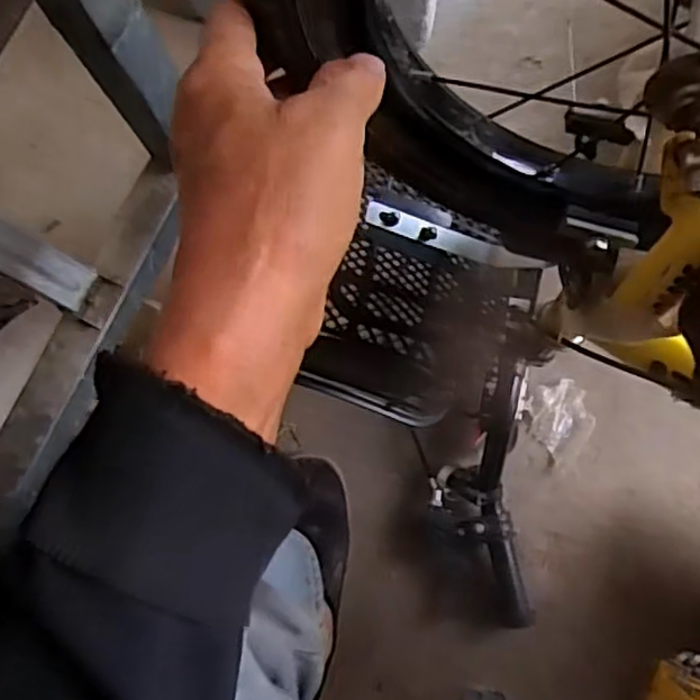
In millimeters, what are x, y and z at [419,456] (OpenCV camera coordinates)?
(71, 107, 736)

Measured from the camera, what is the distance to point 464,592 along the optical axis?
0.707m

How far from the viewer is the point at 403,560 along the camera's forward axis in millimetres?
710

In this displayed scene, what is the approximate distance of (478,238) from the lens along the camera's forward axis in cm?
48.3

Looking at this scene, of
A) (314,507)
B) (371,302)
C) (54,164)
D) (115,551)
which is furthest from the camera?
(54,164)

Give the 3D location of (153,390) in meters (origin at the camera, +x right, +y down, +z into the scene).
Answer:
(-0.055, 0.011, 0.209)

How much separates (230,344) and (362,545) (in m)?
0.538

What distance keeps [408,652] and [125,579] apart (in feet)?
1.844

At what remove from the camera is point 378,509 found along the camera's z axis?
0.728 m

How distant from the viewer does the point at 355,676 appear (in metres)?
0.699

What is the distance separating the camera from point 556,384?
73.9 centimetres

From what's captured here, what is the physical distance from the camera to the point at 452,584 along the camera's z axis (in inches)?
27.88

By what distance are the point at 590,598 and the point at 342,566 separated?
25.2 cm

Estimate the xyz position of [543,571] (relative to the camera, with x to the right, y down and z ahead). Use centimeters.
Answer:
(19.4, 22.1, 72.3)

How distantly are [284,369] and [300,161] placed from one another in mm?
63

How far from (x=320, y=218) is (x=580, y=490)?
597mm

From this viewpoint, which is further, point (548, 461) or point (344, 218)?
point (548, 461)

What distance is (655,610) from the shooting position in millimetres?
709

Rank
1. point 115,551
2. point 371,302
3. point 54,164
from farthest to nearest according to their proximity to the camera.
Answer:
point 54,164 > point 371,302 > point 115,551

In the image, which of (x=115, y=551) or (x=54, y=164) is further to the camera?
(x=54, y=164)

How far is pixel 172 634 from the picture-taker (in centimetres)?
21.1

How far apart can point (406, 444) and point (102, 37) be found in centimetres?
50.0

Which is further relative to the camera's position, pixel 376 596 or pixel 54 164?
pixel 54 164
